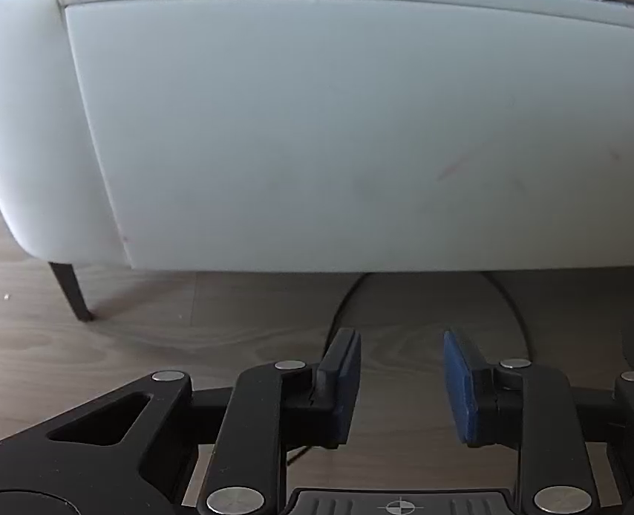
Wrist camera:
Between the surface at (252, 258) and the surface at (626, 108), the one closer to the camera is the surface at (626, 108).
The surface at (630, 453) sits 75 millimeters from the camera.
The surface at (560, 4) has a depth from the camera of 257 millimeters.
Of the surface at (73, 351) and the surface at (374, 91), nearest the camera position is the surface at (374, 91).
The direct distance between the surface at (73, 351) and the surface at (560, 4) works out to 540 millimeters.
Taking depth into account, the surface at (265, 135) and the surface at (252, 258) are 115 millimeters apart.
